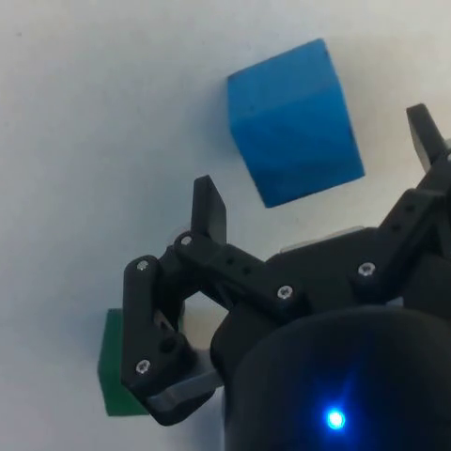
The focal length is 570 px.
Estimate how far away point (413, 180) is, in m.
0.322
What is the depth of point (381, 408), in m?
0.104
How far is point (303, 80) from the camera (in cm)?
24.2
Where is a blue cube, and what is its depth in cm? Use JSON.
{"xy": [290, 127], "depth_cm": 23.9}
